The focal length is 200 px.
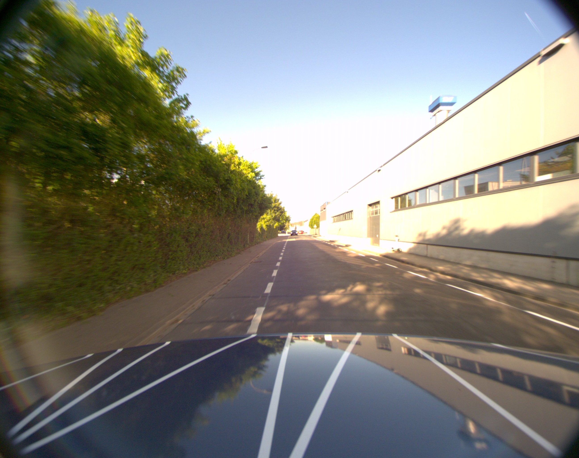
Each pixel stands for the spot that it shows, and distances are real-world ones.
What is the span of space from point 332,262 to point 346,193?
74.4 ft

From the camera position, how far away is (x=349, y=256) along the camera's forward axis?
1138cm

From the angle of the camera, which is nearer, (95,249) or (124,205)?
(95,249)

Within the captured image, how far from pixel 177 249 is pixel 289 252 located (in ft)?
29.9

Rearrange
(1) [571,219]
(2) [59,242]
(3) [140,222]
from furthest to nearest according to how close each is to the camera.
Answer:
1. (1) [571,219]
2. (3) [140,222]
3. (2) [59,242]

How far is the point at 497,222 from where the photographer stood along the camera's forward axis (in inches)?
309

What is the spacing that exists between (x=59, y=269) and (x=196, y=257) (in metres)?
5.10

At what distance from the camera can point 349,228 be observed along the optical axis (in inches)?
1110

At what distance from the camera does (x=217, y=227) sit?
32.8 feet

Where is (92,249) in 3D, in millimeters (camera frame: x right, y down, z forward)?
(-3617, 325, 3706)

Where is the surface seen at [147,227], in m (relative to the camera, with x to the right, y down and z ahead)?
(-3.64, -0.10, 5.18)

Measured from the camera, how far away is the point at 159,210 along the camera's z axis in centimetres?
568

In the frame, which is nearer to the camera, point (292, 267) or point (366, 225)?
point (292, 267)

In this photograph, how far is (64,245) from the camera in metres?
3.33

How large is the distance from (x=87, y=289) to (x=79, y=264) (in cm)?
47

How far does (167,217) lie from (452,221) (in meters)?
12.4

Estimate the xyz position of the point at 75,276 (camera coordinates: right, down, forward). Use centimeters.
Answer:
(-378, 79, 357)

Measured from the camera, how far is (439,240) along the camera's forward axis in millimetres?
10967

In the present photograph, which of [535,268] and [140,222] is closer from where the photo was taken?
[140,222]

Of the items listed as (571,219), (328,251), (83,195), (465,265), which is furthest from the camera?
(328,251)

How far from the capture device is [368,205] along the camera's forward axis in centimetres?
2137

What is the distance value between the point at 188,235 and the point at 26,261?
4.08 m

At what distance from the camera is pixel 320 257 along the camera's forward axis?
10812 millimetres
